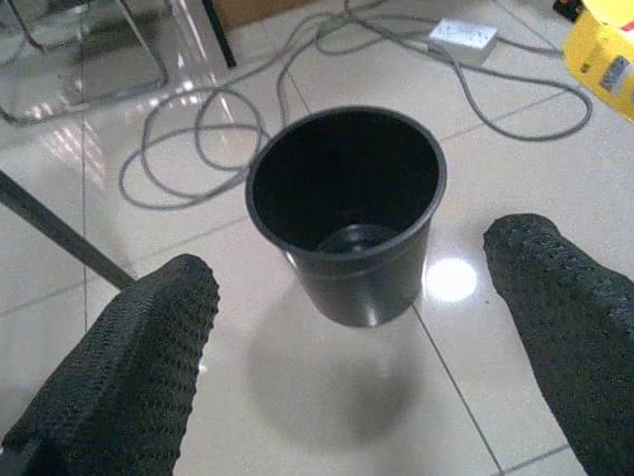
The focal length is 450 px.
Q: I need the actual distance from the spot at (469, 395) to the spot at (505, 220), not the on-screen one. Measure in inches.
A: About 24.4 in
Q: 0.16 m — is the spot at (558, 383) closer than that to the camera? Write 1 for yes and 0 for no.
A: 1
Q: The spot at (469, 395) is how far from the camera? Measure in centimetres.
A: About 64.0 cm
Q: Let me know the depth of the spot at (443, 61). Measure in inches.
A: About 40.7 in
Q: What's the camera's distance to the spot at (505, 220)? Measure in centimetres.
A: About 9.3 cm
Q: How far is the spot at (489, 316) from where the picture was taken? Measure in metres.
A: About 0.696 m
